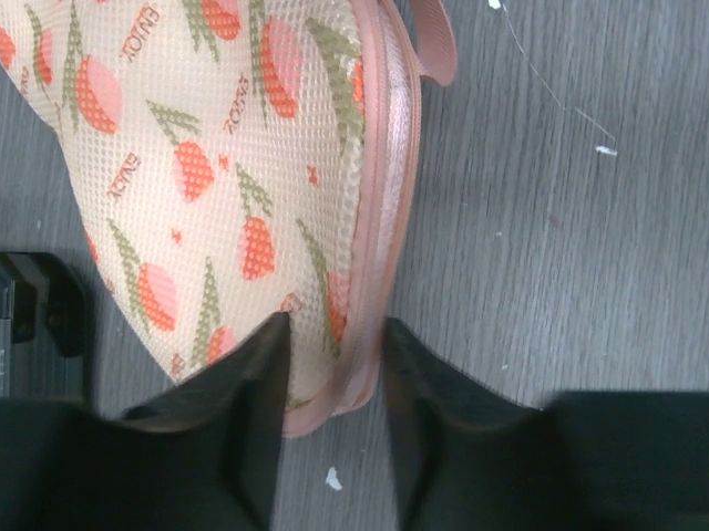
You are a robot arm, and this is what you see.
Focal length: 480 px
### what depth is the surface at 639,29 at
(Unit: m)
0.197 m

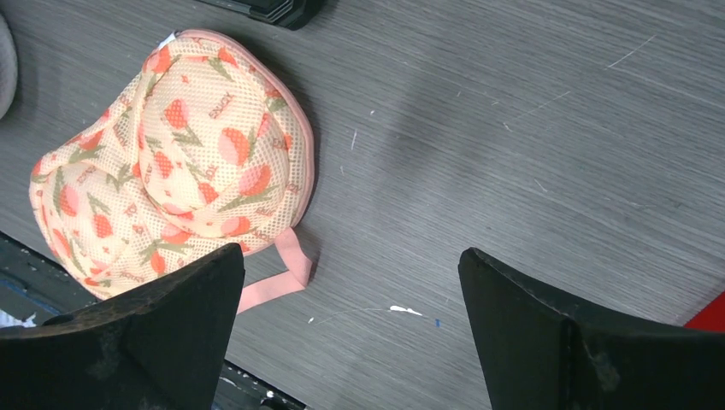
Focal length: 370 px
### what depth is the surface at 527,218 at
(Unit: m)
0.268 m

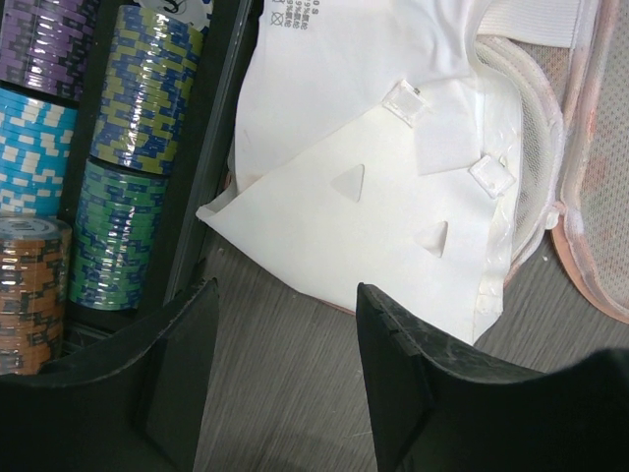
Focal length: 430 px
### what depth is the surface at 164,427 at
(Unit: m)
0.085 m

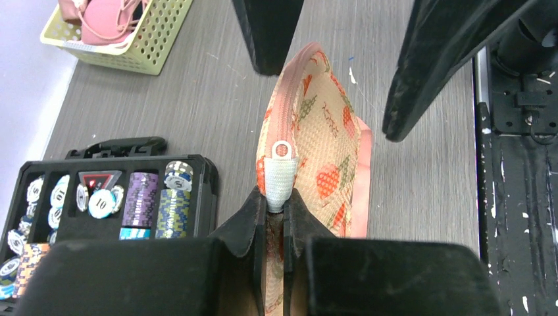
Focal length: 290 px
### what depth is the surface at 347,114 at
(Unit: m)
0.192 m

